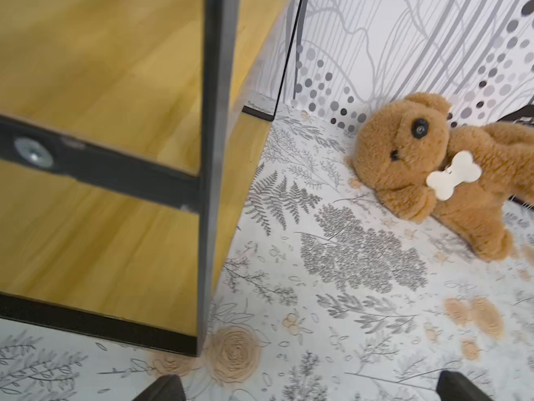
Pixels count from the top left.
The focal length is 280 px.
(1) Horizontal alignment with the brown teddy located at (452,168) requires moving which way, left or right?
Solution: Right.
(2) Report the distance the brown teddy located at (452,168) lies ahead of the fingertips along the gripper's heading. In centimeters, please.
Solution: About 25.4 centimetres.
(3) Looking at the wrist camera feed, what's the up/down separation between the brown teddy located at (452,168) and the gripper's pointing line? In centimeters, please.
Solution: Up: 0.1 centimetres.
